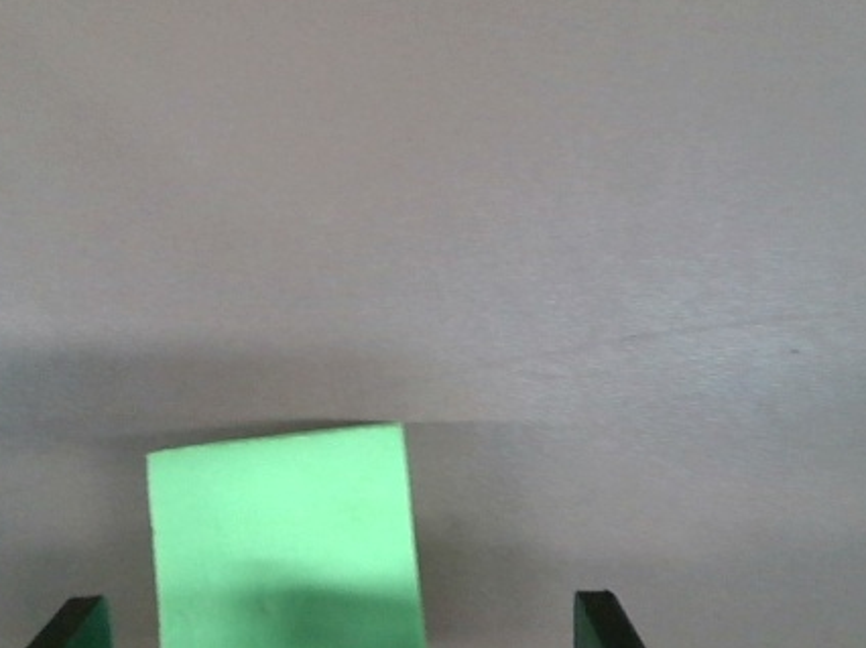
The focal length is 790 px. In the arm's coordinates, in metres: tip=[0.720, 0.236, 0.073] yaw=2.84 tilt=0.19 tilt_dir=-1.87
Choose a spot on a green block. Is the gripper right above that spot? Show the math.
Green block: pixel (285, 565)
Spot straight below the gripper: (350, 580)
Gap right in the picture ≈ -0.015 m
Gap up in the picture ≈ 0.004 m
Picture right, in the arm's axes = (cos(yaw), sin(yaw)) = (cos(2.84), sin(2.84)) = (-0.955, 0.297)
Picture up, in the arm's axes = (-sin(yaw), cos(yaw)) = (-0.297, -0.955)
Move = gap right * picture right + gap up * picture up = -0.015 * (-0.955, 0.297) + 0.004 * (-0.297, -0.955) = (0.013, -0.008) m
Target = tip + move = (0.720, 0.236) + (0.013, -0.008) = (0.733, 0.228) m
Length of the move = sqrt(0.013^2 + (-0.008)^2) = 0.015 m
Lined up (within 0.02 m)? 0.015 < 0.02, so yes
